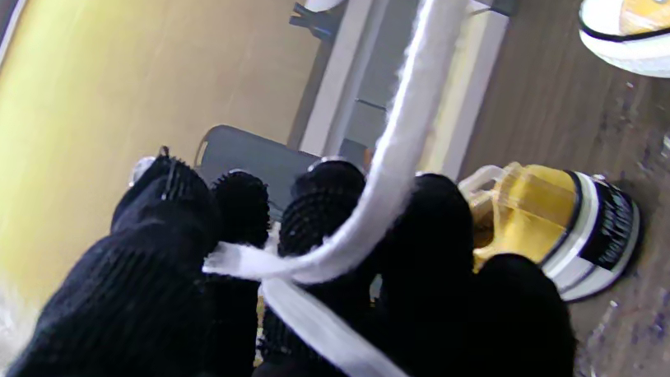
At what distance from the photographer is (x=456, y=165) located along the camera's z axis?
45.5cm

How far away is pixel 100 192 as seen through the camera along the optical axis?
44.7 cm

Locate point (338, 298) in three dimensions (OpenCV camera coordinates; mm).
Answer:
(1, 24, 100)

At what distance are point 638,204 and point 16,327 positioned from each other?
0.50m

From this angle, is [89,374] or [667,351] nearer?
[89,374]

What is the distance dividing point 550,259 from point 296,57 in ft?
1.25

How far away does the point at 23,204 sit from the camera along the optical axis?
42.7 cm

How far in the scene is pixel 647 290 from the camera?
19.6 cm

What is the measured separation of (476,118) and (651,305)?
293 millimetres

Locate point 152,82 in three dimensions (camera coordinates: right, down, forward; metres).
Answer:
(-0.200, -0.116, 0.477)

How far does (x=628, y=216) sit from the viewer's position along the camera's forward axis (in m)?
0.21

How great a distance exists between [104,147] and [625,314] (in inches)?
17.92

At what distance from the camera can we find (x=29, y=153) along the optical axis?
435 millimetres

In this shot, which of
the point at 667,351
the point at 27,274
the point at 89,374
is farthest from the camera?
the point at 27,274

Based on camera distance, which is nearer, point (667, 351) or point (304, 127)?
point (667, 351)

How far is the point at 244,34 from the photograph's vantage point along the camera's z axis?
50.8cm

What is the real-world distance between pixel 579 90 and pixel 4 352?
1.738 feet

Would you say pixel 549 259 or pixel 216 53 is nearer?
pixel 549 259

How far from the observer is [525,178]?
0.22 m

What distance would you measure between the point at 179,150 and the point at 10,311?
0.23m

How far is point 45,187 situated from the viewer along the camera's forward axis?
435mm

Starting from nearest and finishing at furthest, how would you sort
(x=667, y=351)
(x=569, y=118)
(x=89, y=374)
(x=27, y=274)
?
(x=89, y=374) → (x=667, y=351) → (x=569, y=118) → (x=27, y=274)

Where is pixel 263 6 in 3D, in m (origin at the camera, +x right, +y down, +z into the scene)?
(-0.083, -0.209, 0.515)
